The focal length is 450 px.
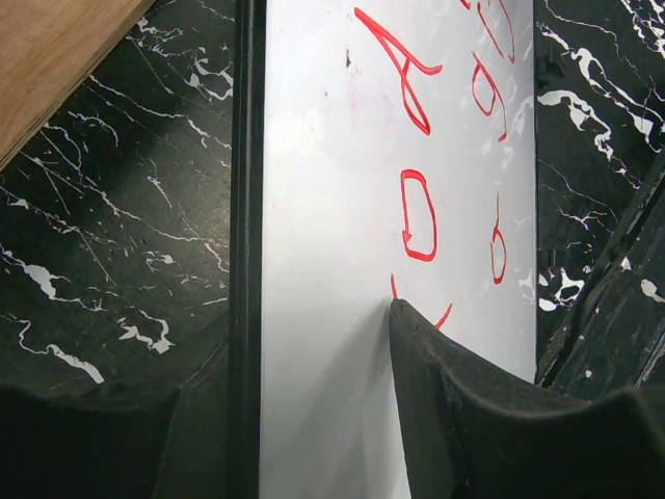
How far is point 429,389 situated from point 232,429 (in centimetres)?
4.2

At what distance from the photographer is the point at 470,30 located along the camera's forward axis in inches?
8.69

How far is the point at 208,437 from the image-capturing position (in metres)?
0.080

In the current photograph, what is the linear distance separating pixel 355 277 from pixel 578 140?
1.060 feet

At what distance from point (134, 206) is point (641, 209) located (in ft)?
1.326

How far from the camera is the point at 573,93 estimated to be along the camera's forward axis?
370 millimetres

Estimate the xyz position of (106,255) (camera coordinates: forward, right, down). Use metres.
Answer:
(0.309, -0.156, 0.004)

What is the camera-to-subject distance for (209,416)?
80 mm

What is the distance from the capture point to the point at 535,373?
0.351 m

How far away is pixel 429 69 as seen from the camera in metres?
0.178

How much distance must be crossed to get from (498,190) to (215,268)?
19.5cm

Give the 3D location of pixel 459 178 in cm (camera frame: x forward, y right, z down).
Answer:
(20.3, 5.8, -3.2)

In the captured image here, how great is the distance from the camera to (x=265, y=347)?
0.101 meters

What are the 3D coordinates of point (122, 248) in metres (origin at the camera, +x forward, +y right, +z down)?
(0.311, -0.146, 0.000)

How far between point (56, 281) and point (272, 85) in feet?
0.891

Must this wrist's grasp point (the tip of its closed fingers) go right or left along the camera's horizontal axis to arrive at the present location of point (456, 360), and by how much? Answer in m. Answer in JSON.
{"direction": "right", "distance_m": 0.028}

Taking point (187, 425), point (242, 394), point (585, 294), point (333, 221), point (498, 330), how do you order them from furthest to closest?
point (585, 294), point (498, 330), point (333, 221), point (242, 394), point (187, 425)

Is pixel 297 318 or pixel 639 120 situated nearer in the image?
pixel 297 318

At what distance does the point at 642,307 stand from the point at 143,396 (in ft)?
1.376

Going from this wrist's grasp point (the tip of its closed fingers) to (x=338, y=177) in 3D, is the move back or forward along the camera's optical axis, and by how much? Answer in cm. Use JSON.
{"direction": "back", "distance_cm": 2.5}

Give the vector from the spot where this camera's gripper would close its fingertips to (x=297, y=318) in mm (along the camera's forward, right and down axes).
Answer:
(-39, -6, -2)

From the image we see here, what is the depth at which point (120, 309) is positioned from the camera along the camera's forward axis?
1.013 ft

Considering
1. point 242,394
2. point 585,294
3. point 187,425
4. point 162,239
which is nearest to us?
point 187,425

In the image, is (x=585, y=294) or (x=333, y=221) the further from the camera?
(x=585, y=294)

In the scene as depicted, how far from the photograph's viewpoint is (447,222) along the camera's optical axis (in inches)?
7.47

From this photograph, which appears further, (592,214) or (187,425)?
(592,214)

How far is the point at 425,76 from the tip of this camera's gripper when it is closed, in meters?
0.098
